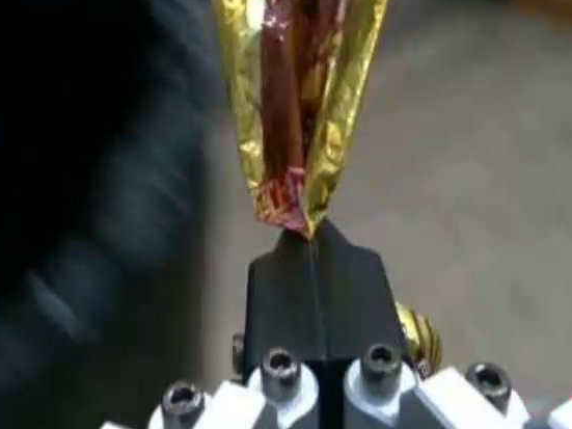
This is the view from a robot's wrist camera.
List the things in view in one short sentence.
In view are a shiny gold and red wrapper, a black gripper with white parts and metal bolts, a small shiny gold thing with dark stripes behind the gripper, a dark blurry shape on the left, and a grey surface.

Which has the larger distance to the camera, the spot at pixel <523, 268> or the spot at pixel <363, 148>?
spot at pixel <363, 148>

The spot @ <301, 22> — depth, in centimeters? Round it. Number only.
11

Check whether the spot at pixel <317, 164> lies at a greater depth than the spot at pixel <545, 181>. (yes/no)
No.

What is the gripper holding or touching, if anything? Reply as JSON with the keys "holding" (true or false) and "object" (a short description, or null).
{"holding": true, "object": "shiny gold and red wrapper"}

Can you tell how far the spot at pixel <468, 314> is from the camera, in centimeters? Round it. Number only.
66

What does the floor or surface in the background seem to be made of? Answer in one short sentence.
It is blurry, but it looks like a plain grey surface, possibly concrete or carpet.

